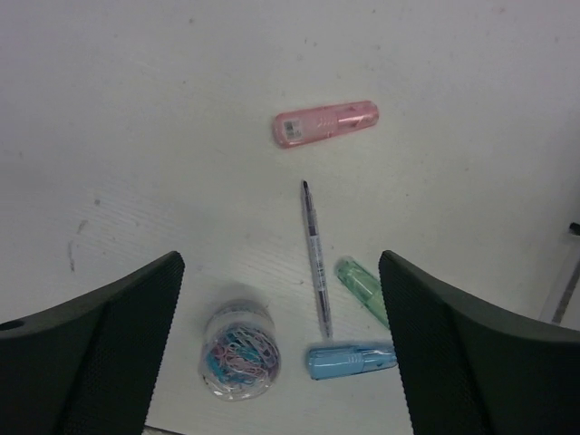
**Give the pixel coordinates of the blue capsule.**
(349, 359)

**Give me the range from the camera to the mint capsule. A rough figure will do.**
Roughly 0.30 meters from the viewpoint.

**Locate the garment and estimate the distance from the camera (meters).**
I'd need a view that shows the garment, and this one doesn't.

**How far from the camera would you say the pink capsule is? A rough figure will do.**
0.28 meters, roughly.

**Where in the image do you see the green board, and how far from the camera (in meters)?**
There isn't a green board in this view.

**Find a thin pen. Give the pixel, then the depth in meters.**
(315, 256), 0.29 meters

